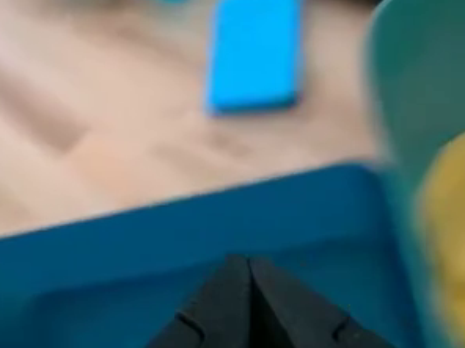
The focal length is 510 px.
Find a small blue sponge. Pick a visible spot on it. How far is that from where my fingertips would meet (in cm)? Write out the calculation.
Where the fingertips would meet: pixel (249, 274), depth ≈ 10.9 cm
Small blue sponge: pixel (256, 61), depth ≈ 36.4 cm
Forward = object depth − fingertip depth = 36.4 − 10.9 = 25.5 cm
Right of the fingertips ≈ 3.0 cm
Down from the fingertips ≈ -10.8 cm
Straight-line distance = √(forward² + right² + down²) = √(25.5² + 3.0² + (-10.8)²) = 27.9 cm
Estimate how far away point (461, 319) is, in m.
0.256
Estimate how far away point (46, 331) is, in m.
0.335
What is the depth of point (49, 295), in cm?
34.8
